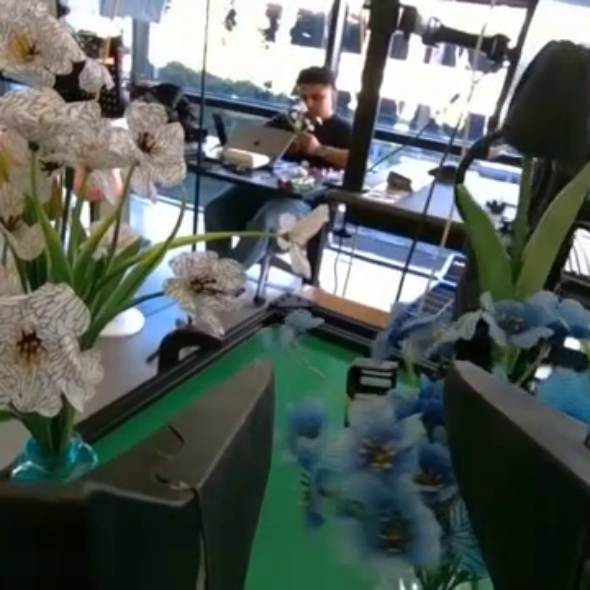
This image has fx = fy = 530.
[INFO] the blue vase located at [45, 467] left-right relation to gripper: left
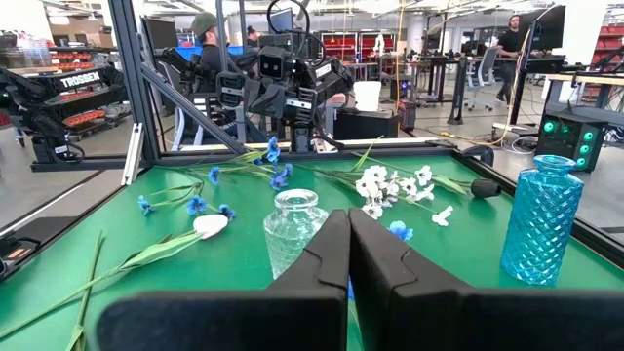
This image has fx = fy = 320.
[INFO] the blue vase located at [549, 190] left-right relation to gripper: right
